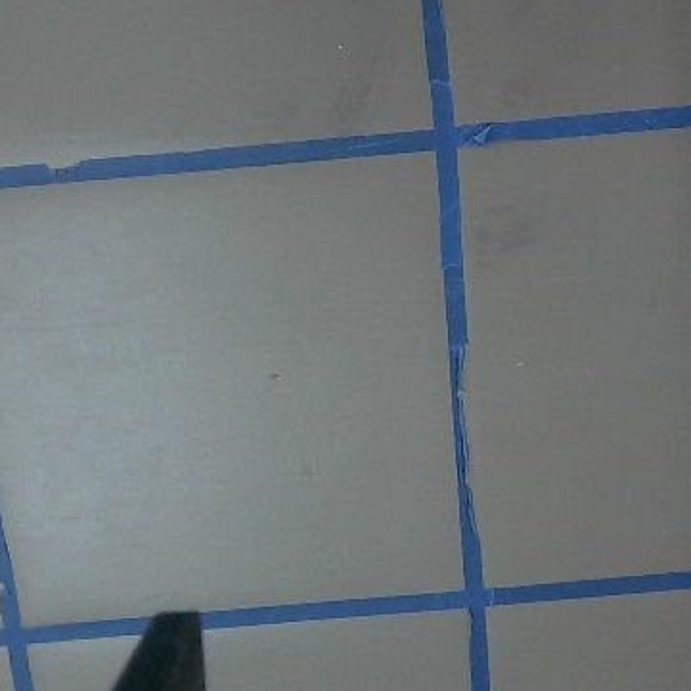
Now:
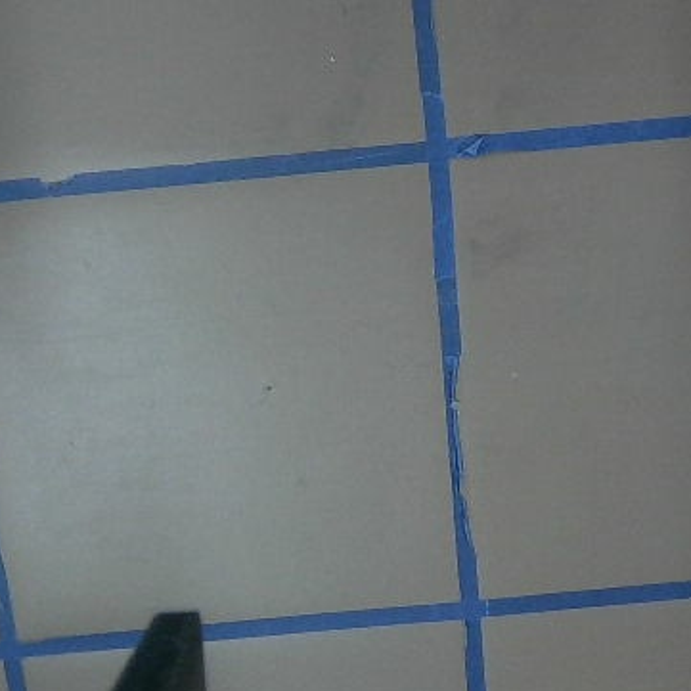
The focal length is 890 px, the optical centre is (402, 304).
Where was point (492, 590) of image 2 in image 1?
[497, 579]
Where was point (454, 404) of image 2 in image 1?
[460, 394]
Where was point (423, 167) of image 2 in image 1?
[431, 155]
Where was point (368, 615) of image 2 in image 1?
[372, 603]
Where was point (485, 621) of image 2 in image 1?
[489, 610]
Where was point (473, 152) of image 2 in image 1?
[481, 140]
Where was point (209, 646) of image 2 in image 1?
[213, 634]
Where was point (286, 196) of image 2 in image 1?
[293, 183]
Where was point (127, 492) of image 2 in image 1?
[132, 480]
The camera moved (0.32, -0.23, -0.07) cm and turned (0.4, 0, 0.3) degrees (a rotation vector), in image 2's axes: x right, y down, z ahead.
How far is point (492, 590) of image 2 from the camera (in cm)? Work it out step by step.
In image 1: (497, 579)
Lens distortion: small
Without the rotation = (497, 579) rotated by (-0.4, 0, -0.3) degrees = (499, 585)
Parallax in x = 499 - 492 = 7 px, too small to triangulate
Depth: about 47.0 cm
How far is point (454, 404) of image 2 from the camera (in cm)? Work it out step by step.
In image 1: (460, 394)
Lens distortion: small
Without the rotation = (460, 394) rotated by (-0.4, 0, -0.3) degrees = (461, 400)
Parallax in x = 461 - 454 = 7 px, too small to triangulate
Depth: about 45.1 cm
